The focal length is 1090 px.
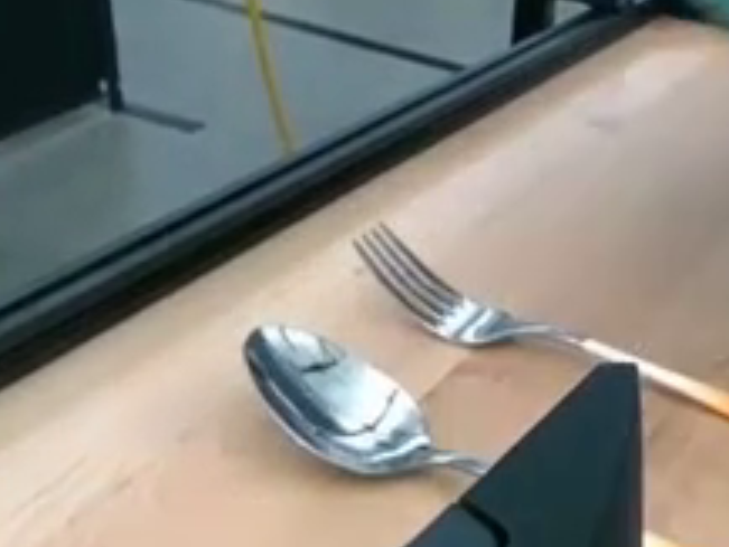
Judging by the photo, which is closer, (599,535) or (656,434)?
(599,535)

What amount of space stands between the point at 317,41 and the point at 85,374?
2993 millimetres

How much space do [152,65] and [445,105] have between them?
266.0 cm

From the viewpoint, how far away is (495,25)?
3439mm

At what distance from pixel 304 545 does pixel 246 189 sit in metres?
0.20

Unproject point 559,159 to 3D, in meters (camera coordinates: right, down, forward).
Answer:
(0.099, -0.058, 0.544)

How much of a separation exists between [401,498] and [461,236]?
0.536ft

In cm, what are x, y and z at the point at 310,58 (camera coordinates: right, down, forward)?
(-14.1, -61.1, 315.9)

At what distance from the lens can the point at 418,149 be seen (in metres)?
0.55

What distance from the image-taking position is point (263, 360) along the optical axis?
0.35 metres

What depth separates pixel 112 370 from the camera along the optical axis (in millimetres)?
393

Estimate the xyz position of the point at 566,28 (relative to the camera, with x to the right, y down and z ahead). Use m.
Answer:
(0.129, -0.158, 0.685)

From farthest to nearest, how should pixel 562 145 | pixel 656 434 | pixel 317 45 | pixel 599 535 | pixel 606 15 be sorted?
pixel 317 45 → pixel 606 15 → pixel 562 145 → pixel 656 434 → pixel 599 535

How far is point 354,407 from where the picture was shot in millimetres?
346

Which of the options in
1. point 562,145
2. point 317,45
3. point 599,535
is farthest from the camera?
point 317,45

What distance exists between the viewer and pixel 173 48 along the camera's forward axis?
3.22 metres

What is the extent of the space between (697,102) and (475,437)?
33.5 centimetres

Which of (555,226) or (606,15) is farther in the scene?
(606,15)

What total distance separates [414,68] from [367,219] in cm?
270.9

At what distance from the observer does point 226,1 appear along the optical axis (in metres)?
3.55

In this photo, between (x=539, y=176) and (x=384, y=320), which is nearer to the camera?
(x=384, y=320)

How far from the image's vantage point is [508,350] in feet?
1.32

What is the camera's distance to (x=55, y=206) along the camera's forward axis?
2417 mm
